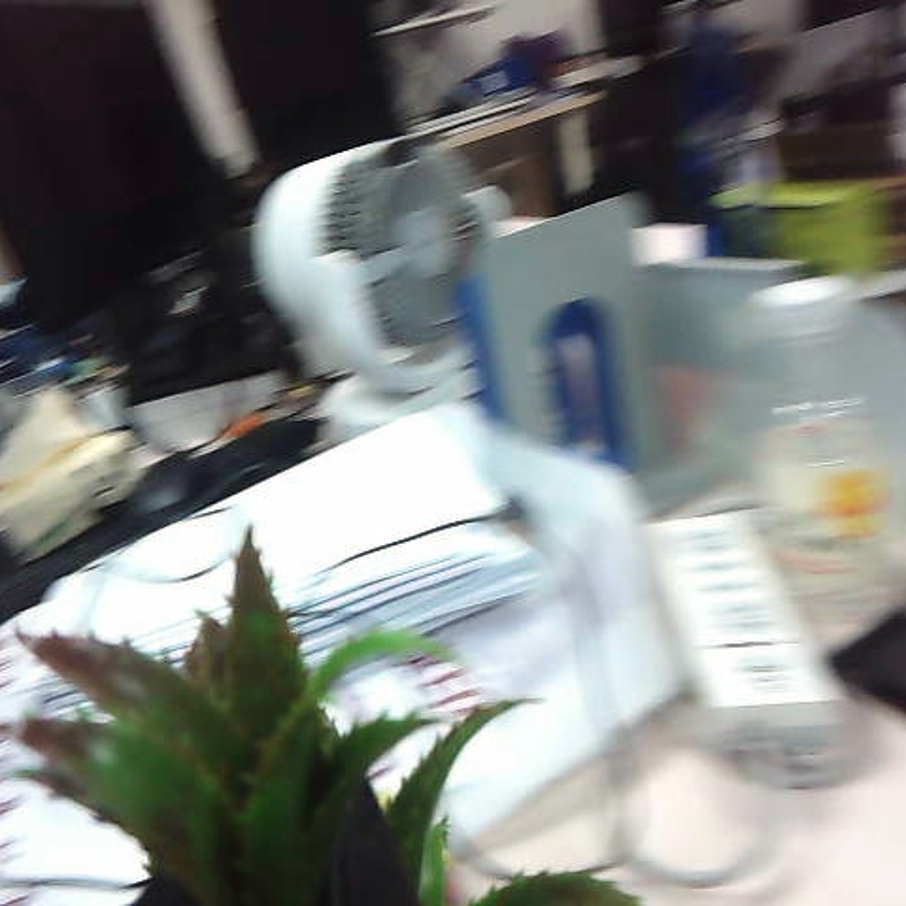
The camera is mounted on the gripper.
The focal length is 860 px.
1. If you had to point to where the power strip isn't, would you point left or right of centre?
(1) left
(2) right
1
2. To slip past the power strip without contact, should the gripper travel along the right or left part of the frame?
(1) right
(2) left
2
